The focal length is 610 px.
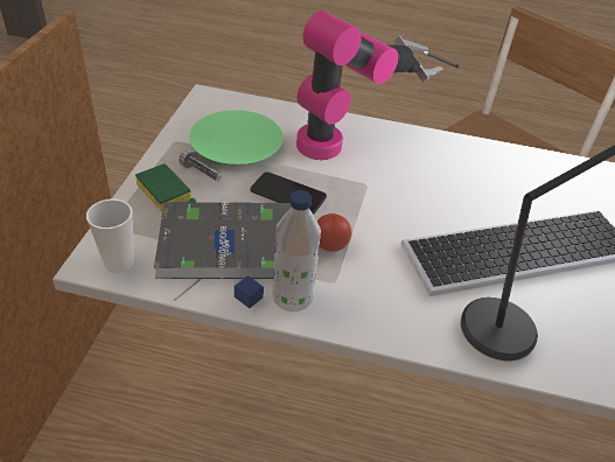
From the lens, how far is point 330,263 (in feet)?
3.586

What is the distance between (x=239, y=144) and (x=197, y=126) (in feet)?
0.329

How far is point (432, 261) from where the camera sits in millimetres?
1089

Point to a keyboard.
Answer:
(538, 257)

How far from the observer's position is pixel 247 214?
112.9 cm

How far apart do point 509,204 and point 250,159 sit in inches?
21.21

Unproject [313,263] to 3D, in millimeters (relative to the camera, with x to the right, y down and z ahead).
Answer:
(9, 49, 946)

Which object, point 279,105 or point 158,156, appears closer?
point 158,156

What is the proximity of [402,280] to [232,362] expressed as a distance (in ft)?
3.276

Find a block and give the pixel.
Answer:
(249, 292)

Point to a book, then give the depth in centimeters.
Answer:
(217, 239), 107.6 centimeters

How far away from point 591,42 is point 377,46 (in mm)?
968

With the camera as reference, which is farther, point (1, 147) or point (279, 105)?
point (279, 105)

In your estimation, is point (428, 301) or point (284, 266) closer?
point (284, 266)

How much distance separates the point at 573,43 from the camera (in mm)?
1889

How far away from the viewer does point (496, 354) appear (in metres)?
0.956

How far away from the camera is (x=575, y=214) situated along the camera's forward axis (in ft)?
3.998

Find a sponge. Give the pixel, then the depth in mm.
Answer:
(162, 186), 1171 mm

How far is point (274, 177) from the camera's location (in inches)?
48.93

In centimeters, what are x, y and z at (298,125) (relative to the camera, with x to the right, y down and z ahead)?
(-2.1, -24.1, 140.0)

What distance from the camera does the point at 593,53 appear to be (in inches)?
73.10
